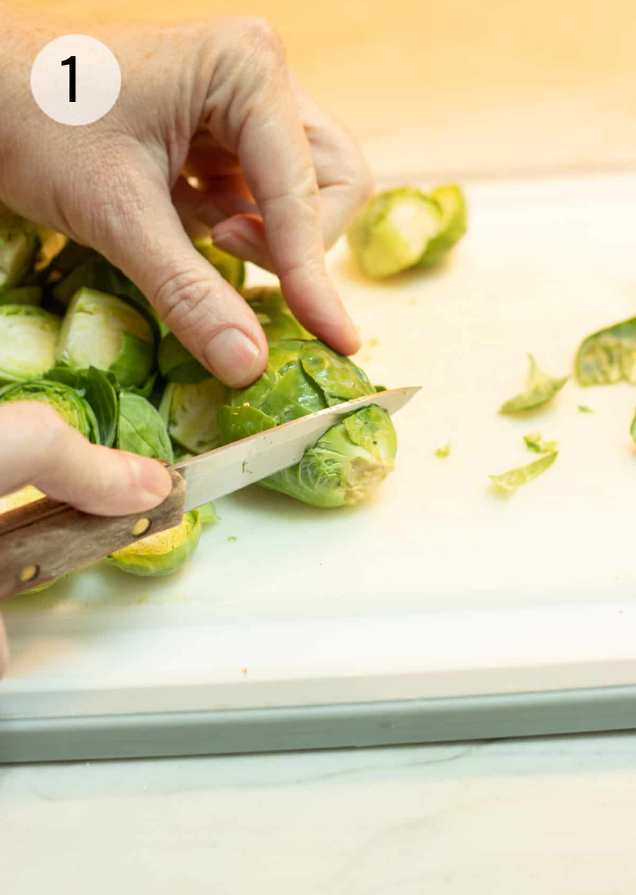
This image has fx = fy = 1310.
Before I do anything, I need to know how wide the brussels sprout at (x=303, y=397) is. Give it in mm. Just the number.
40
